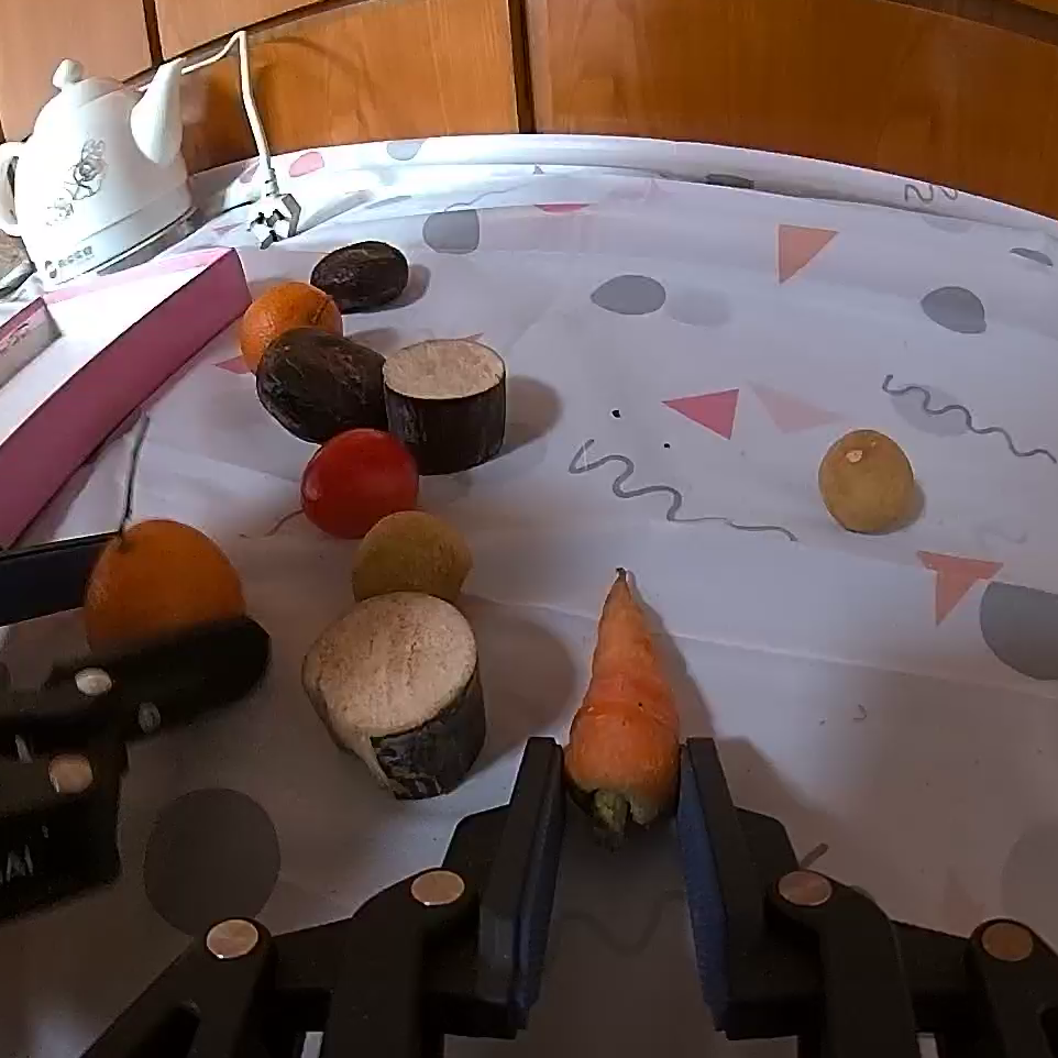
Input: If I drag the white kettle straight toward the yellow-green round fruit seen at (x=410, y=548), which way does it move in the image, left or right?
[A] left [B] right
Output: B
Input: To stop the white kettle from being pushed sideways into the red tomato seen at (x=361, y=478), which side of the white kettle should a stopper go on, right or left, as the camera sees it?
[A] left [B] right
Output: B
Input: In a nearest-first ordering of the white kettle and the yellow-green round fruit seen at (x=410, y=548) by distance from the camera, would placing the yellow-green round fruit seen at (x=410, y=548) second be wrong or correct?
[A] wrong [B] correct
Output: A
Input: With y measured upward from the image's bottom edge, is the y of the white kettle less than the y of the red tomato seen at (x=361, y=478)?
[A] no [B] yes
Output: A
